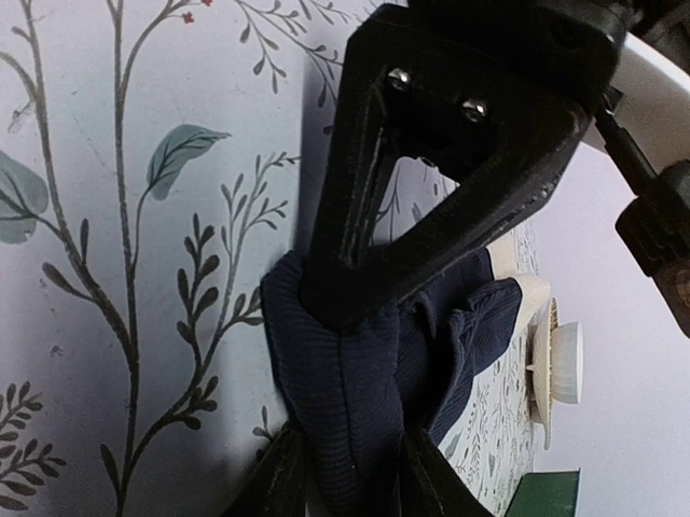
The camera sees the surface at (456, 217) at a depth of 7.8 centimeters.
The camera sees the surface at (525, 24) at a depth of 6.1 centimeters.
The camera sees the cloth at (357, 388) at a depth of 9.1 centimeters.
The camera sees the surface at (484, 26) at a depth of 6.9 centimeters.
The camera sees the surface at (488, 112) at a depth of 7.4 centimeters.
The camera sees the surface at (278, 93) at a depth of 10.8 centimeters.
